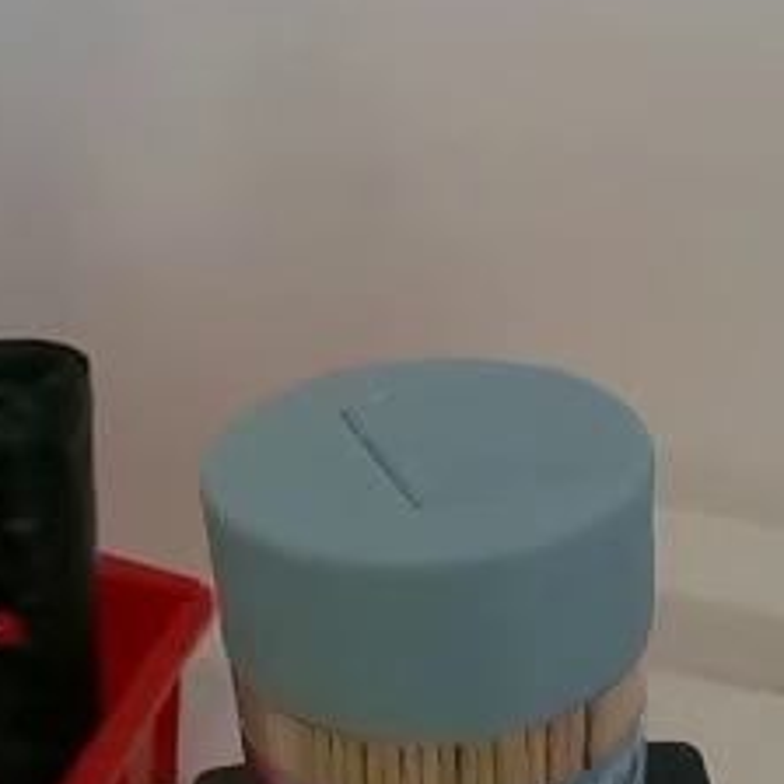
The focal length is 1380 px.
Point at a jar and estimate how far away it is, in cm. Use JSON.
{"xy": [428, 526], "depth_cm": 12.0}
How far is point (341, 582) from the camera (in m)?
0.117
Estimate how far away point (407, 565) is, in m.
0.115
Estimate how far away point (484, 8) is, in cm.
45.2
